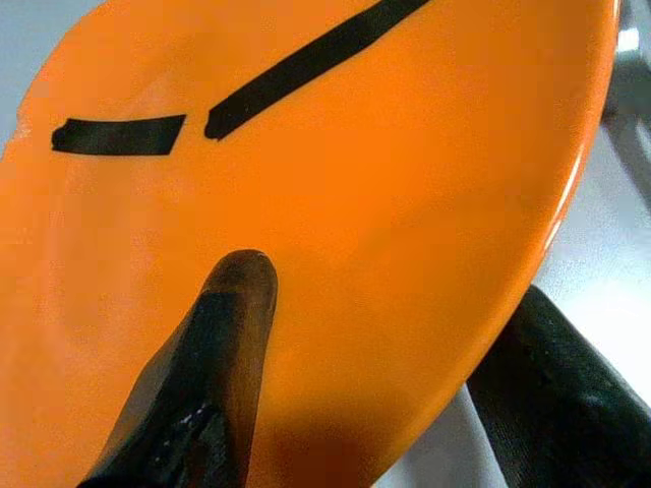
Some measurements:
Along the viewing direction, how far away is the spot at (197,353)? 63 mm
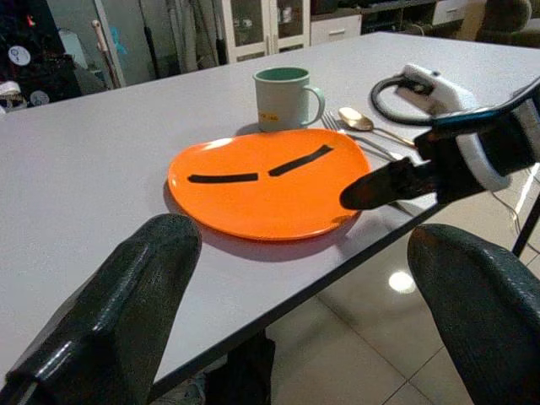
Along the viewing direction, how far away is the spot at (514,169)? 224 mm
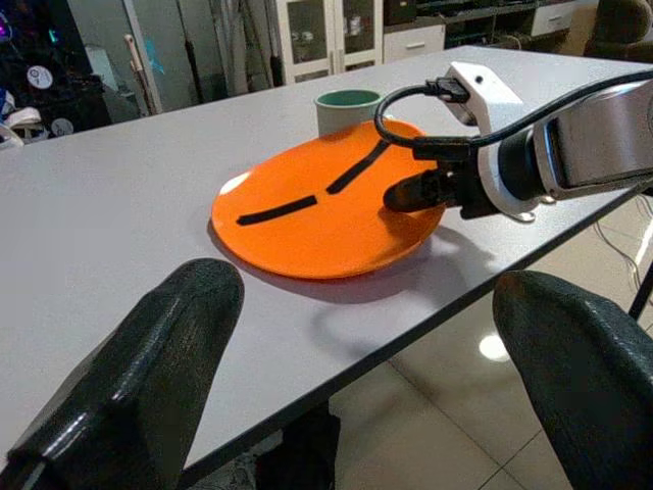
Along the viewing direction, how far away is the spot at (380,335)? 281 mm
